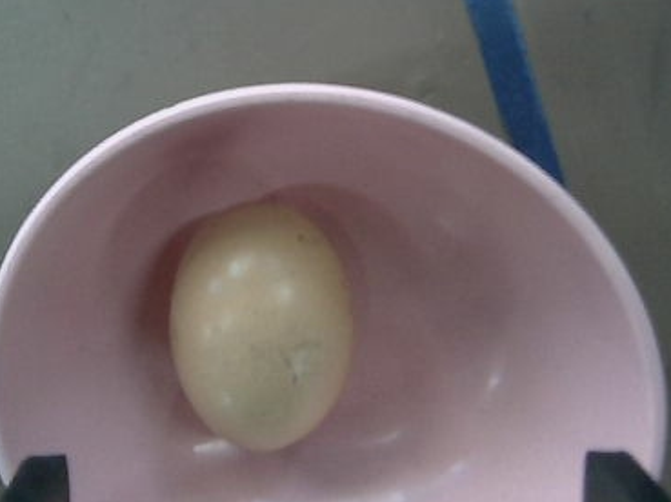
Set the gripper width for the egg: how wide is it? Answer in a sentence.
The width across the egg works out to 0.042 m.
